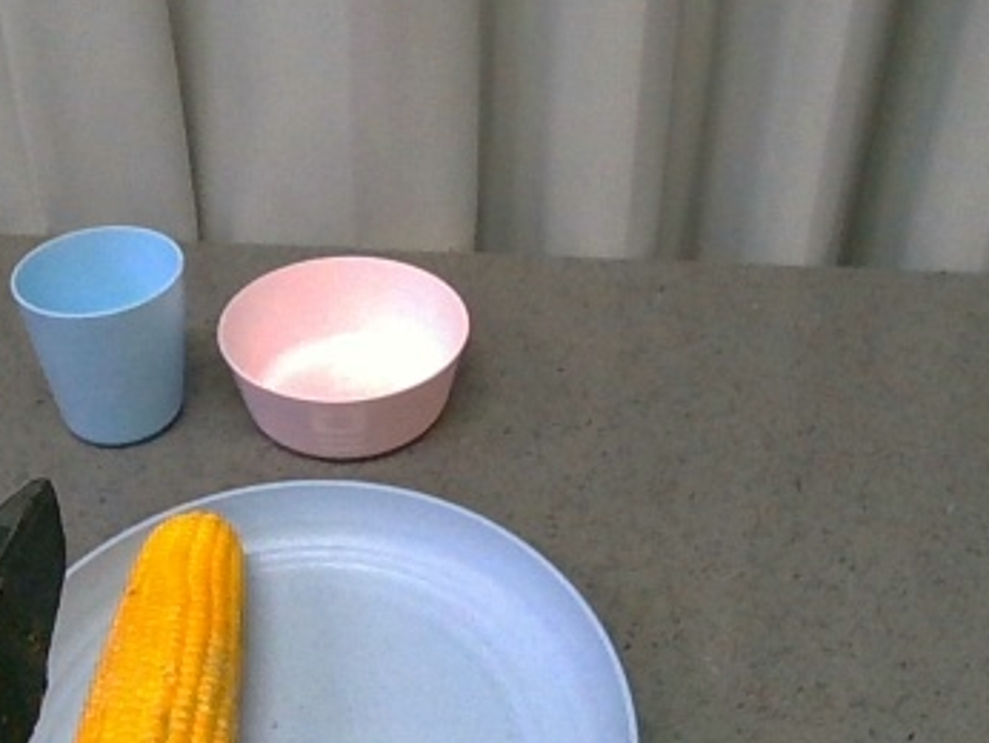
Depth-wise, along the approach, the plate at (435, 741) lies in front of the fingers by 7 inches.
For the arm to point straight at the plate at (435, 741), its up/down shift in the gripper's own frame is 11 inches down.
